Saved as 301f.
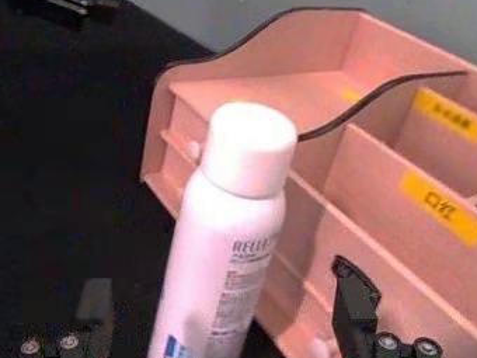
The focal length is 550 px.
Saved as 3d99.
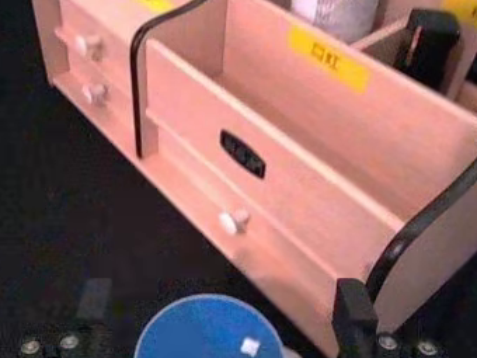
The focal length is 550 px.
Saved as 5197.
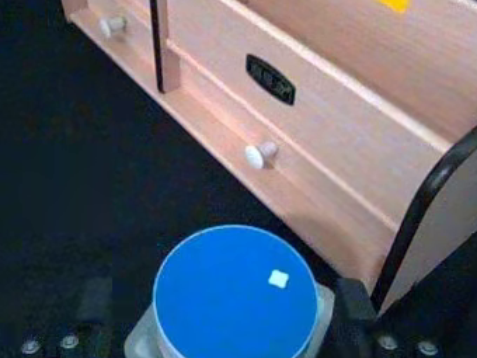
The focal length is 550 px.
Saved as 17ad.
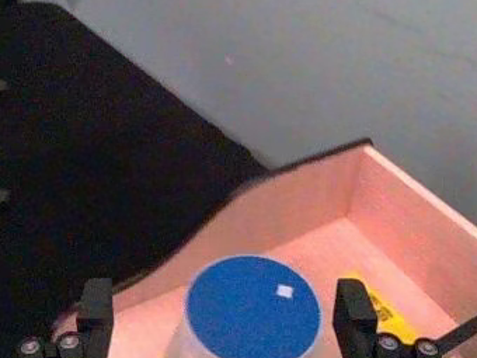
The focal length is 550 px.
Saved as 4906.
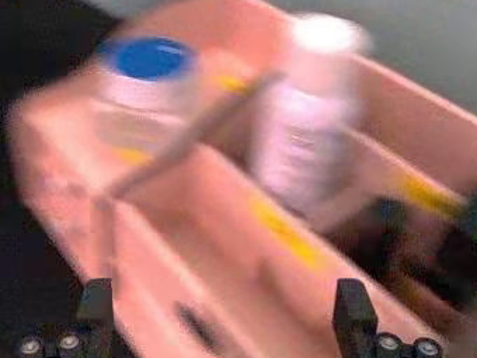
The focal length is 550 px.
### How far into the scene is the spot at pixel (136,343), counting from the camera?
approx. 13.3 inches

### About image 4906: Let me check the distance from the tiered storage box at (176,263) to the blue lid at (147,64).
approx. 4.5 inches

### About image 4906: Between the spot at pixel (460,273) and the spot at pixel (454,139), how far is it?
approx. 4.2 inches

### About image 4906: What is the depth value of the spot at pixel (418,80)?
approx. 16.9 inches

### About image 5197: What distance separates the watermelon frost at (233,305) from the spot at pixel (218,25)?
approx. 5.0 inches

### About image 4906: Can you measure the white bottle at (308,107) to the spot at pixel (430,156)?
approx. 4.5 inches

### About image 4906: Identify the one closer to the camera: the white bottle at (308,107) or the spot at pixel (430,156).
the white bottle at (308,107)

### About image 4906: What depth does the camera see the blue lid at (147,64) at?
approx. 12.3 inches

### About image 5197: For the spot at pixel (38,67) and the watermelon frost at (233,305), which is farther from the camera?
the spot at pixel (38,67)

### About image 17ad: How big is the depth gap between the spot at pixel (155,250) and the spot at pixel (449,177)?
approx. 2.4 inches

